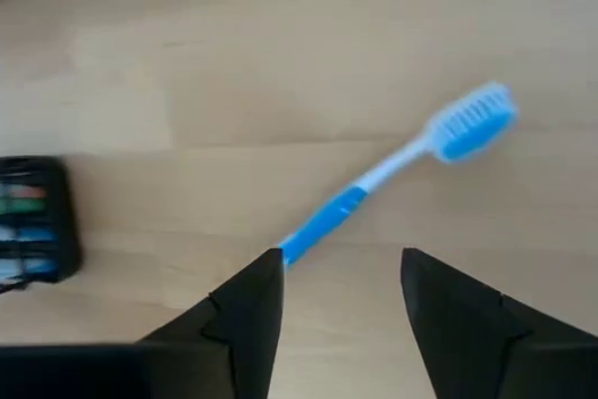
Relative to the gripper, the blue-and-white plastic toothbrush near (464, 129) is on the right.
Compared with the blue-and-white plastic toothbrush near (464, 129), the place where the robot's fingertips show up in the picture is lower.
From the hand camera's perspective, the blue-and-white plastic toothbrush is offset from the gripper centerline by 0.034 meters up.
